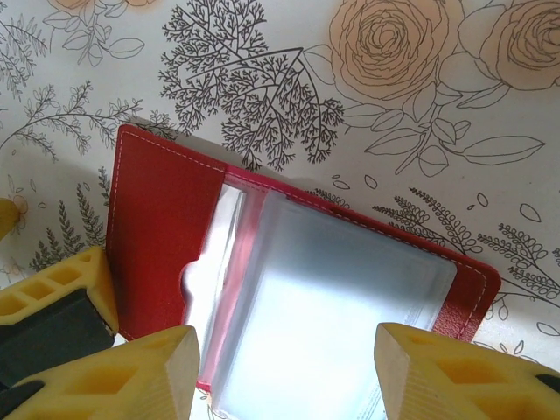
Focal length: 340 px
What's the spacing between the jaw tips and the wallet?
around 1.5 inches
